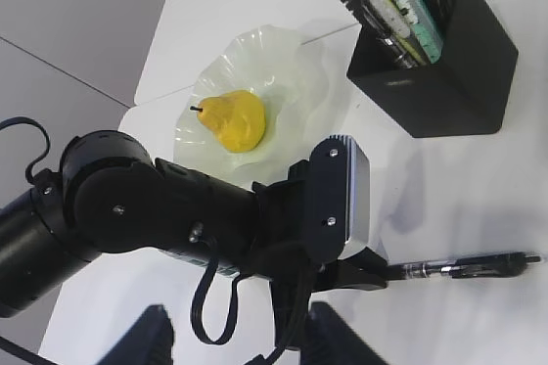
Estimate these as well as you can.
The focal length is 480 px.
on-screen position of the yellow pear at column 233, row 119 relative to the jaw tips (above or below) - above
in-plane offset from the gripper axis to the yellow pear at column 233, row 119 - right: 0.4 inches and down: 2.1 inches
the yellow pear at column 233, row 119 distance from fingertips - 17.7 inches
